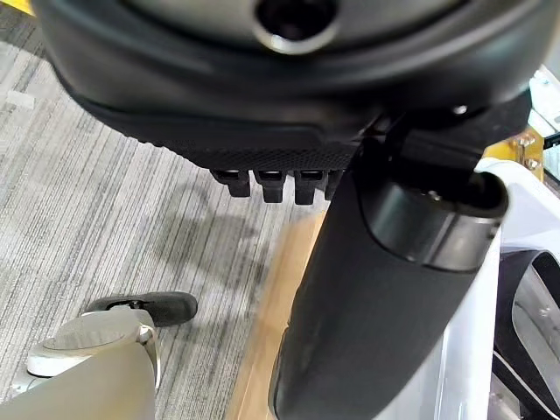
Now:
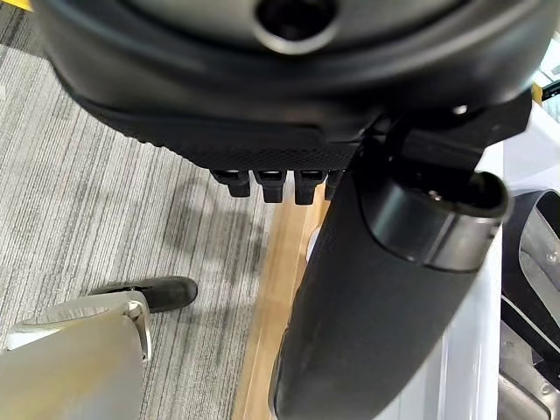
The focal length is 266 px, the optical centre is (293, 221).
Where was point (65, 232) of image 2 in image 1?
[75, 241]
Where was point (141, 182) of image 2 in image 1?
[155, 197]
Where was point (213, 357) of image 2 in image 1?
[205, 376]
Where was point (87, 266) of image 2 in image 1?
[92, 276]
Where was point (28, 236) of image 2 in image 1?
[39, 242]
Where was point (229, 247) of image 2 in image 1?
[232, 267]
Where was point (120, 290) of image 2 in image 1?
[123, 303]
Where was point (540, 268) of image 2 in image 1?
[532, 321]
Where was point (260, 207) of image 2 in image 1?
[265, 230]
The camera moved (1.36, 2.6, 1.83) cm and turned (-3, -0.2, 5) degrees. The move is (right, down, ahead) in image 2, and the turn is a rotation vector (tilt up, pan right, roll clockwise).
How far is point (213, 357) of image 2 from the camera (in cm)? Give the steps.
Same point in image 1: (205, 376)
Lens distortion: small
Without the rotation = (205, 376) rotated by (3, 0.2, -5) degrees = (221, 364)
Shift in x = 221 - 213 = 8 px, too small to triangulate
Depth ≈ 55.4 cm
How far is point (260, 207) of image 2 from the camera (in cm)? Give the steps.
Same point in image 1: (265, 230)
Lens distortion: small
Without the rotation = (265, 230) rotated by (3, 0.2, -5) degrees = (266, 218)
Shift in y = 218 - 207 = 11 px
Pixels from centre = 218 - 221 = -3 px
Depth = (focal length · move down - pixels from centre · move ahead) / shift = (266 · 2.6 - (-3) · 1.83) / 11 = (691.6 - (-5.49)) / 11 = 697.09 / 11 = 63.4 cm
